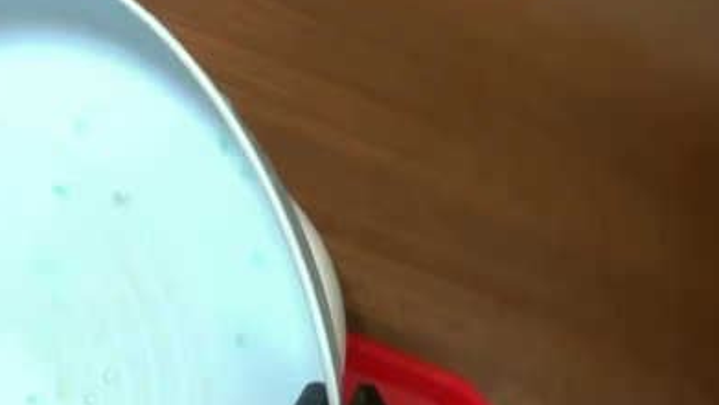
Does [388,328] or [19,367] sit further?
[388,328]

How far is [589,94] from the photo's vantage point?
451 mm

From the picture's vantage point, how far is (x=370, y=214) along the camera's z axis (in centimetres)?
35.2

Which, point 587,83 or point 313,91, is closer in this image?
point 313,91

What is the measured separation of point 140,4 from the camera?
0.341 m

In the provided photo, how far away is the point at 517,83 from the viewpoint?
1.405ft

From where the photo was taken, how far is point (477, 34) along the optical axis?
430mm

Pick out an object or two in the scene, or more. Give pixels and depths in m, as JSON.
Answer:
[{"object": "pale-blue plate", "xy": [34, 267], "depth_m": 0.133}]

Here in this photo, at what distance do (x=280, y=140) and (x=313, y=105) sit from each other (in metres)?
0.033

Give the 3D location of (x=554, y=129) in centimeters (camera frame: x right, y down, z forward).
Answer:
(13.8, -5.2, 42.6)

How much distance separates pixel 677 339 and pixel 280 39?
0.325 metres

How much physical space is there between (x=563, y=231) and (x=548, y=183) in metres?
0.034

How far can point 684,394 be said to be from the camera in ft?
1.273

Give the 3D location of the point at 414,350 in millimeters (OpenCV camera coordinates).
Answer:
(30, 81, 332)

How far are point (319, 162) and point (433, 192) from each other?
7.4 centimetres

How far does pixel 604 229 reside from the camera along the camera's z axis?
41.1 centimetres

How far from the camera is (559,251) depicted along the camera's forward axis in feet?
1.285

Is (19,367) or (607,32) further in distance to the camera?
(607,32)
